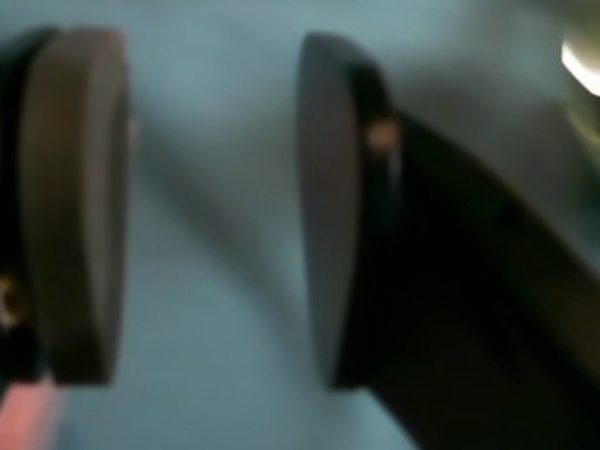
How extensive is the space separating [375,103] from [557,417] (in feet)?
0.121

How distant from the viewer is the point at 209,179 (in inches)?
9.58

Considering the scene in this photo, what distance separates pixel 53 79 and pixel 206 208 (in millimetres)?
159

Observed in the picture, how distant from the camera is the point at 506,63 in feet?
0.919

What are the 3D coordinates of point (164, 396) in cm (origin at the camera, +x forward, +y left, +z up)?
(24.5, 4.0, -4.9)

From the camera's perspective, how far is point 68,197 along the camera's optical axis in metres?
0.083

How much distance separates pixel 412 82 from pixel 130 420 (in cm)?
13.5

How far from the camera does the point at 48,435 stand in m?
0.233

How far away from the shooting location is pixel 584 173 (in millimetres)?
297

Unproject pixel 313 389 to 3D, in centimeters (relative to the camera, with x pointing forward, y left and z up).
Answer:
(26.4, -0.3, -5.0)

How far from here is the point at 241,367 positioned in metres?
0.254

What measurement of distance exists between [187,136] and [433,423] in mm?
162

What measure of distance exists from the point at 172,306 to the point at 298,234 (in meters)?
0.045

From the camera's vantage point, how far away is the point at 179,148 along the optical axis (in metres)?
0.238

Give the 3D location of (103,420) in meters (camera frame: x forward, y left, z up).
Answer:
(0.239, 0.057, -0.055)

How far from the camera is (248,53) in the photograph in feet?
0.796

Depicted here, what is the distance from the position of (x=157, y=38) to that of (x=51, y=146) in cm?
15.5

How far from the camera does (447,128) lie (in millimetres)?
274
